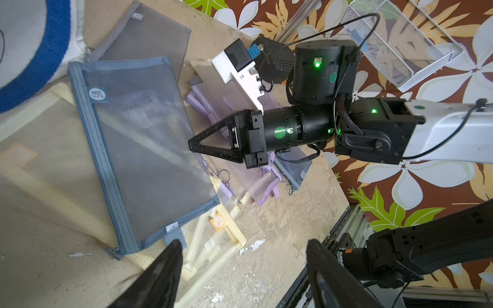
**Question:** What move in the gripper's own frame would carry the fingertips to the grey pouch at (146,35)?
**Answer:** left: 7.8 inches, up: 5.0 inches, forward: 13.5 inches

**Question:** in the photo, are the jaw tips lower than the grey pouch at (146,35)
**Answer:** yes

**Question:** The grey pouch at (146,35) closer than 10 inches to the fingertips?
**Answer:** no

